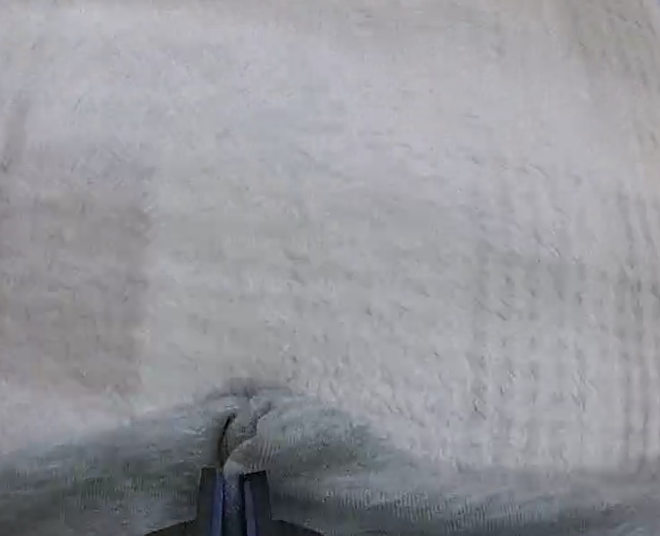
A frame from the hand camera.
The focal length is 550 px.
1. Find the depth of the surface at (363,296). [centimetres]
About 11.8 cm.
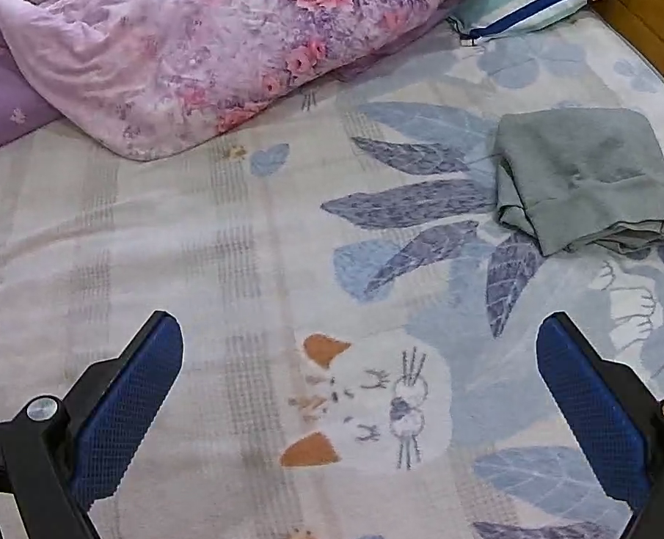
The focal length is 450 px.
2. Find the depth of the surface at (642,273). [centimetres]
About 51.6 cm.
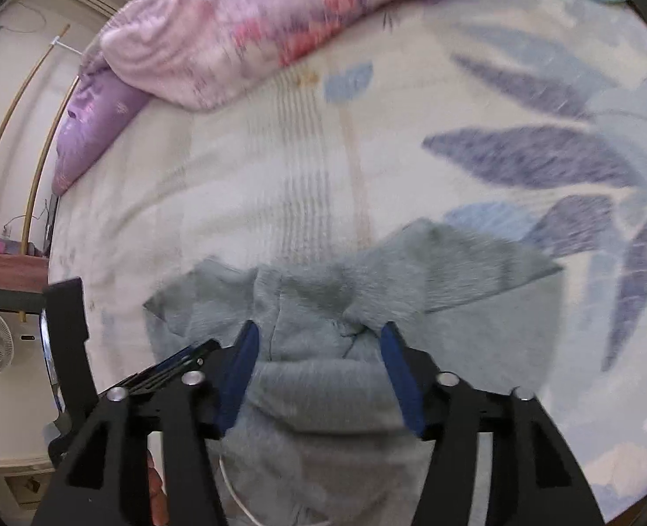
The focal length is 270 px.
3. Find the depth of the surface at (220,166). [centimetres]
About 32.3 cm.
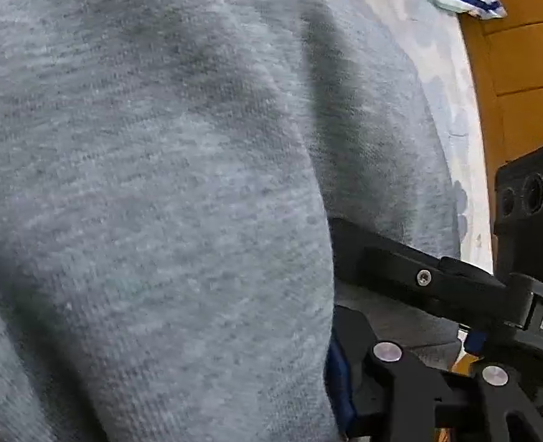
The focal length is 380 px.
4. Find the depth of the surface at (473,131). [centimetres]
About 85.3 cm.
